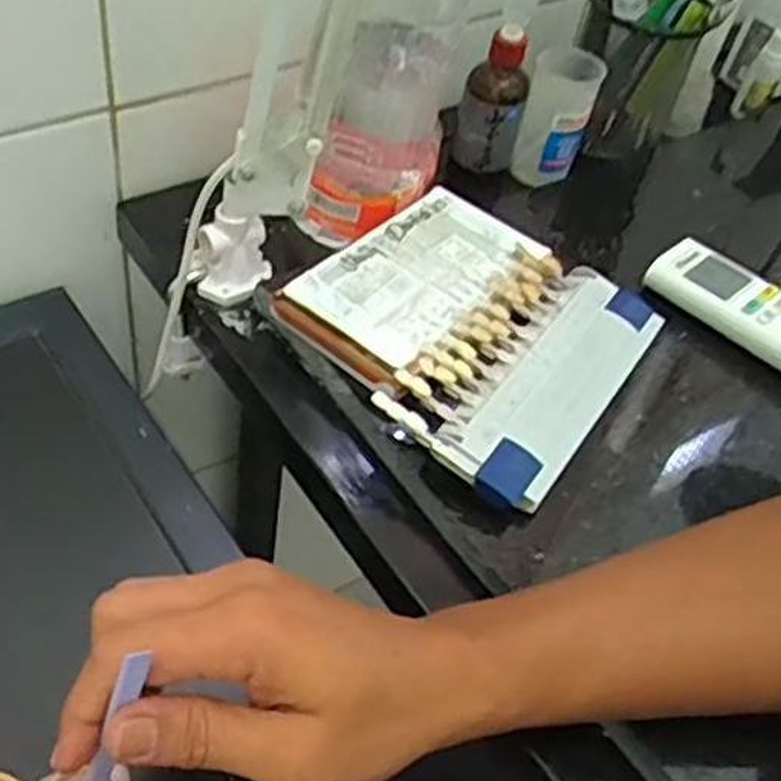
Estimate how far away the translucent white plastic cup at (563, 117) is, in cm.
62.9
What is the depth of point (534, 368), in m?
0.470
